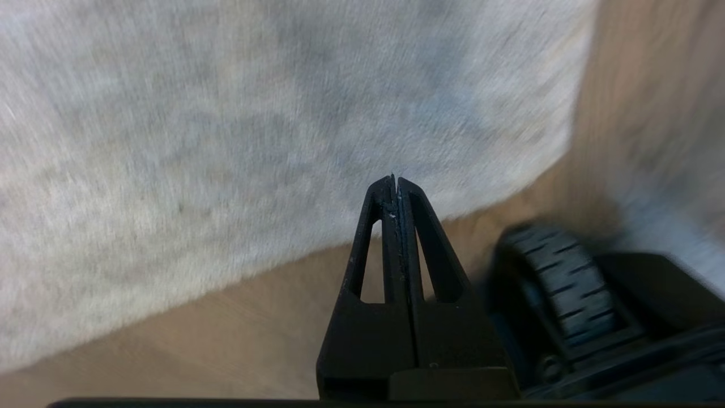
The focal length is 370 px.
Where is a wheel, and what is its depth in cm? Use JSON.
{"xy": [572, 284], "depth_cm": 35.0}
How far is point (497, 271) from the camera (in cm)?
44.0
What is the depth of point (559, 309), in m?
0.35
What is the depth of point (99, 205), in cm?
24.7
